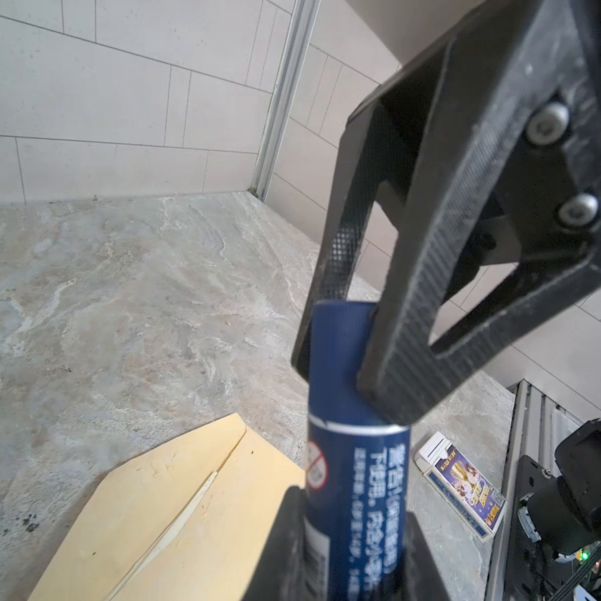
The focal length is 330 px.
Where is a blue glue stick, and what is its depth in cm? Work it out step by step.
Location: (358, 447)
Edge pixels: (306, 449), (408, 453)
Size in the image = sqrt((408 - 306)**2 + (453 - 449)**2) = 102 px
Real size ~ 2.2 cm
Depth = focal length * real size / size in the image = 330 * 2.2 / 102 = 7.1 cm
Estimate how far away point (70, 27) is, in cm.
42.8
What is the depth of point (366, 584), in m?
0.06
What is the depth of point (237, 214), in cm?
69.0
